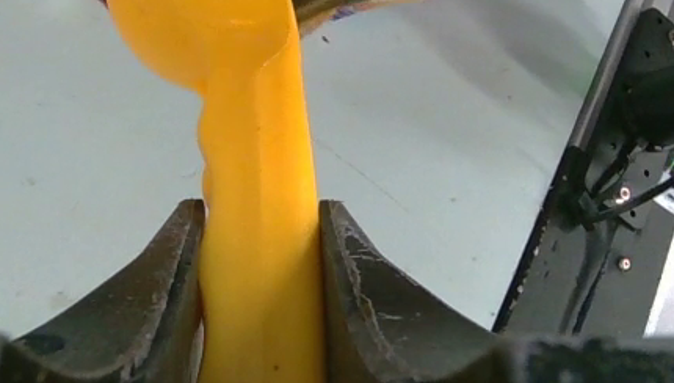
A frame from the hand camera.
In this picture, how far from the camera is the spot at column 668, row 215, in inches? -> 23.6
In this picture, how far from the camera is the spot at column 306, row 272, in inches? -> 4.7
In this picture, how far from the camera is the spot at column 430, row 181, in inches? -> 19.9
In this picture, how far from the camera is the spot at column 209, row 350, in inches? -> 4.3
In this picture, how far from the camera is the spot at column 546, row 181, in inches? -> 21.8
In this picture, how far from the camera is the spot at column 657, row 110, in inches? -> 21.8
